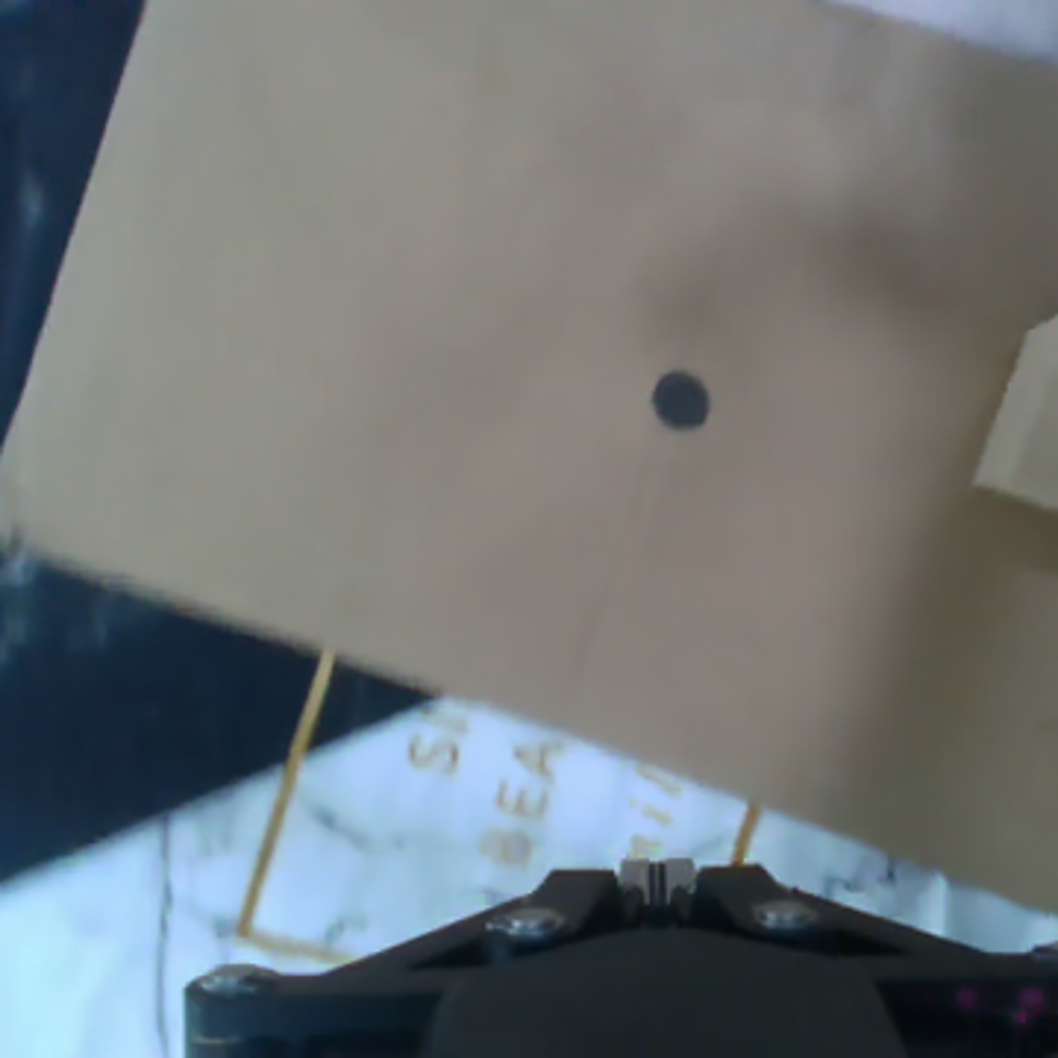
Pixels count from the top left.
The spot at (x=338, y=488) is 0 millimeters above the table.
